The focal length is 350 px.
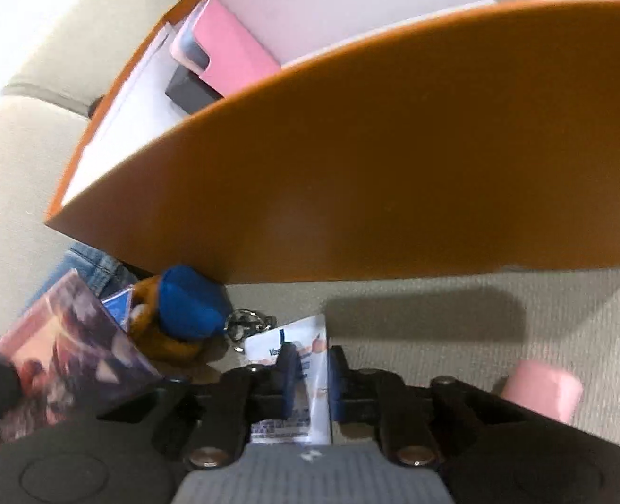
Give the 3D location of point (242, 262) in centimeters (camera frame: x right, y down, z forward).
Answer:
(-3.5, 0.5, 18.2)

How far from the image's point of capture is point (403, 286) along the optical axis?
6.37 inches

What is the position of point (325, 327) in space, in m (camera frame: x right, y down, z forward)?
(0.008, 0.037, 0.174)

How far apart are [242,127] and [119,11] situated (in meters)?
0.506

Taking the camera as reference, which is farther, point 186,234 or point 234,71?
point 234,71

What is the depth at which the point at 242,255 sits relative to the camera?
0.570 feet

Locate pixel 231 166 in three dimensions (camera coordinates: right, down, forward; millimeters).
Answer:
(-23, -26, 103)

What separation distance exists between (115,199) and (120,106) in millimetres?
143

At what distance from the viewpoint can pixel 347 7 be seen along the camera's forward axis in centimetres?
22.1

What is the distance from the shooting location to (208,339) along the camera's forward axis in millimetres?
218

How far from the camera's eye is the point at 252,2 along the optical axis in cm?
22.3

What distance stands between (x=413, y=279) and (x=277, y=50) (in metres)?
0.233

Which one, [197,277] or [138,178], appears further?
[197,277]

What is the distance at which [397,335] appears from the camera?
15.3 centimetres

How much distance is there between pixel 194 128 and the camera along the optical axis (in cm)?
8.9

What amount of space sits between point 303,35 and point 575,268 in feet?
0.842

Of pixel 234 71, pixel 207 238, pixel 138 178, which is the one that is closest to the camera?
pixel 138 178

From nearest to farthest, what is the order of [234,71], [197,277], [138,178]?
[138,178] < [197,277] < [234,71]

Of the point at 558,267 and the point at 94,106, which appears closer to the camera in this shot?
the point at 558,267

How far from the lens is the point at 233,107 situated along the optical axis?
0.260 ft

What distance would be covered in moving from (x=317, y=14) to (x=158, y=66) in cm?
14.1

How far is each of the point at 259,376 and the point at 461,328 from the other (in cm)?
8.9

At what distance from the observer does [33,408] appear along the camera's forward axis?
0.279 feet
